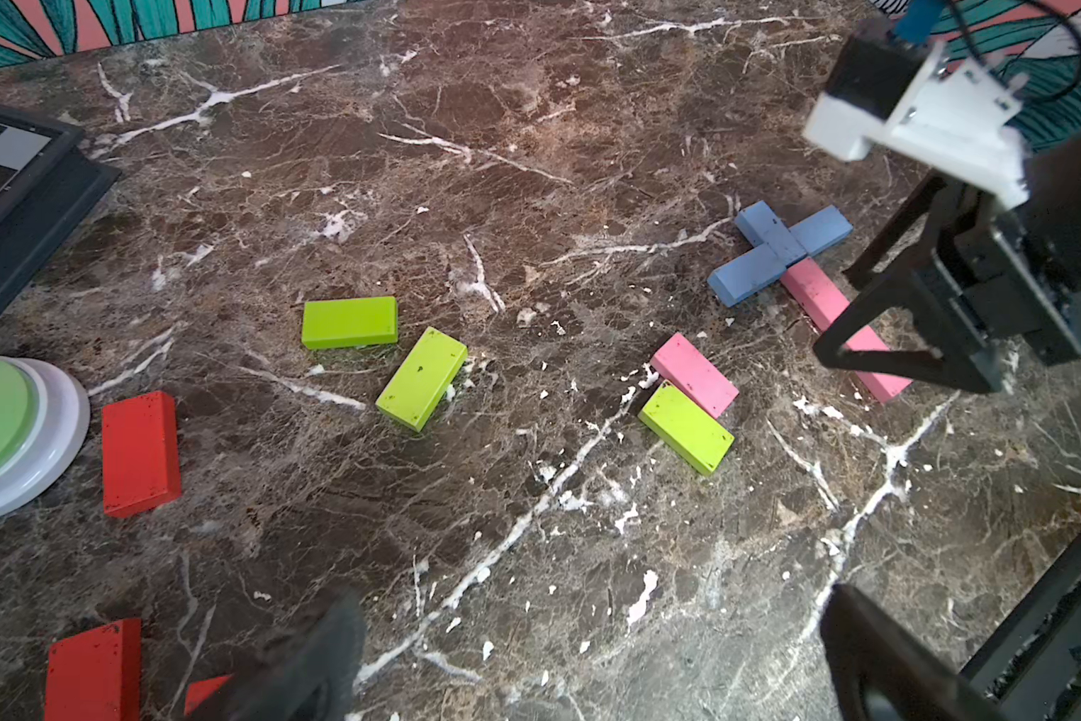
[request] length the red blocks please
I need it in inches.
[reply] The estimate for the length of one of the red blocks is 2.5 inches.
[request] Now determine: the red blocks or the blue cross, which is farther from the camera?
[reply] Looking at the red blocks and the blue cross, the one further back is the blue cross.
